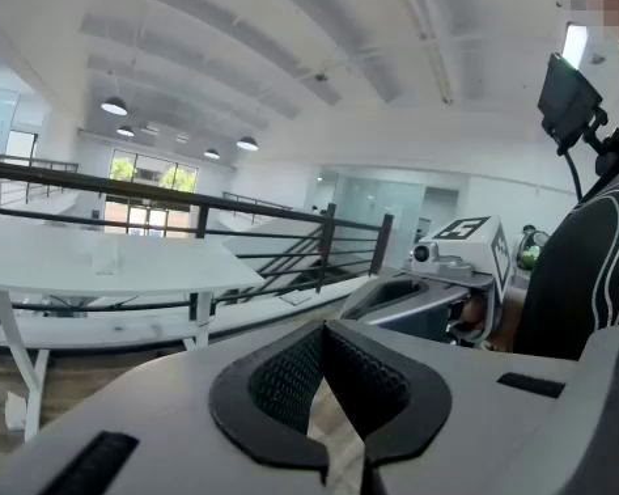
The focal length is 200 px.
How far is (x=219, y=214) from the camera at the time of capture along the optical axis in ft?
24.572

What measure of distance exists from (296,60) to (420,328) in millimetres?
4897

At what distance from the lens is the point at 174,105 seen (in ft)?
14.881

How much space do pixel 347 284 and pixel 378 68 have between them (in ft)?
13.138

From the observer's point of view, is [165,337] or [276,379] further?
[165,337]

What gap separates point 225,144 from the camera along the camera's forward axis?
666.4 cm

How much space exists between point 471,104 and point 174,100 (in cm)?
748.2

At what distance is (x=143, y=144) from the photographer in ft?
16.951

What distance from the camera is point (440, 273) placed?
0.182 meters

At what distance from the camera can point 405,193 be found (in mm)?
5172

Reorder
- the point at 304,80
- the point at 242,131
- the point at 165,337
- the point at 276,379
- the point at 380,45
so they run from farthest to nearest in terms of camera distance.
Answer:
the point at 242,131 > the point at 304,80 > the point at 380,45 > the point at 165,337 > the point at 276,379

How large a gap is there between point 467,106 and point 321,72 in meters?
2.763

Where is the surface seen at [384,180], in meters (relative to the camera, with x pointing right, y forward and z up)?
(2.266, 5.516, 2.027)

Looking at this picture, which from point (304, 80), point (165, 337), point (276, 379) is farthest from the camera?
point (304, 80)

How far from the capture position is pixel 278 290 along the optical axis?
2.255m

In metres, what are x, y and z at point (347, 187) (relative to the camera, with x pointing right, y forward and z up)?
(1.252, 6.232, 1.961)

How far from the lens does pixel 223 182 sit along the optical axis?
23.190ft

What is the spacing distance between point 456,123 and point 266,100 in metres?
4.715

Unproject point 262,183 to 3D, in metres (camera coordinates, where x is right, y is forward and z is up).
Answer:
(-1.592, 6.296, 2.102)

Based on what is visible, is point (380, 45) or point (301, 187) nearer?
point (380, 45)

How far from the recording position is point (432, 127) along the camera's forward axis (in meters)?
3.021

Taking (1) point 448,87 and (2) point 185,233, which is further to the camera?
(1) point 448,87

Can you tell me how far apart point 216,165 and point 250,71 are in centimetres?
412.3
